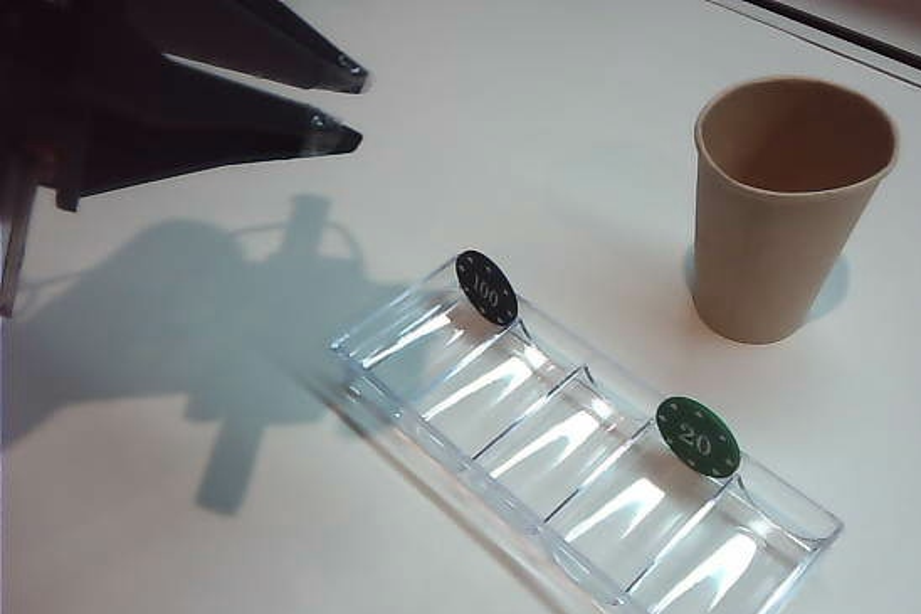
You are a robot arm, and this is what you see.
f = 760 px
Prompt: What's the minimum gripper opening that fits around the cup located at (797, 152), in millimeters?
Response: 61

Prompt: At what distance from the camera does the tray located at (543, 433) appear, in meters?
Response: 0.327

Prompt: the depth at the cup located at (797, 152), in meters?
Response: 0.321

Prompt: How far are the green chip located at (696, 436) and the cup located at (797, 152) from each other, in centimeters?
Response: 12.9

